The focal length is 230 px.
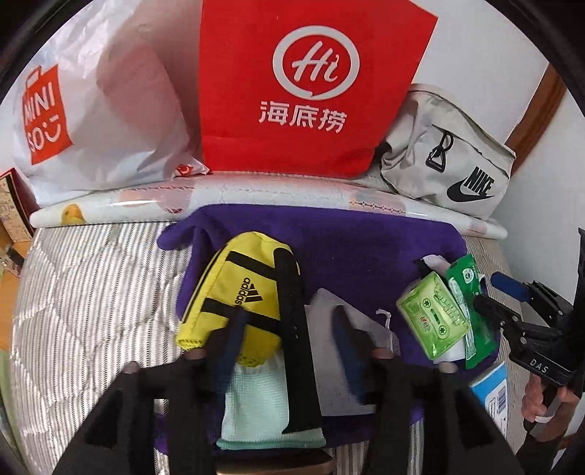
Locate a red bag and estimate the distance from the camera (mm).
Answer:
(304, 91), 182 mm

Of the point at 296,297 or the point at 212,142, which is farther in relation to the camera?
the point at 212,142

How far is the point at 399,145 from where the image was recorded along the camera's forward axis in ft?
0.859

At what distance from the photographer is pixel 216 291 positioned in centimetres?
14.1

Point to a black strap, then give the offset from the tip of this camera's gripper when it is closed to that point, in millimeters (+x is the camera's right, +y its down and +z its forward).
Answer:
(296,329), offset (5, 12, 2)

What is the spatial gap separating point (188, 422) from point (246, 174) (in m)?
0.257

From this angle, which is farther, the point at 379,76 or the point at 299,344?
the point at 379,76

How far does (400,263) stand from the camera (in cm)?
24.6

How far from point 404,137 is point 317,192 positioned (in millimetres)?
170

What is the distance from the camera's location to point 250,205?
0.201 m

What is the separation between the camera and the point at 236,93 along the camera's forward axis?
17.8cm

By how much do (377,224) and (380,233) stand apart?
0.011 meters

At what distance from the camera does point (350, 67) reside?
0.157m

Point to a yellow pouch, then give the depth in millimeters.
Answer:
[234,292], 145 millimeters

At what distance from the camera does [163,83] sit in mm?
151

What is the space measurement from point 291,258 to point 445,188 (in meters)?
0.272

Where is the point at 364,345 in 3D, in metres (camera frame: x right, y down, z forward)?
(0.031, 0.038, 0.084)

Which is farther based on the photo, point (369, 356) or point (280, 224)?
point (280, 224)

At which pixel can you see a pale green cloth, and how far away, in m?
[256,409], 0.116 m

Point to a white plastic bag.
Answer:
[102,110]

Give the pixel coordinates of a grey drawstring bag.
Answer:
(340, 365)

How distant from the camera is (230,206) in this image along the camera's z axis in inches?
7.71

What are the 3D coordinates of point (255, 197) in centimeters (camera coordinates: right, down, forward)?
(-3.2, -5.3, 20.7)
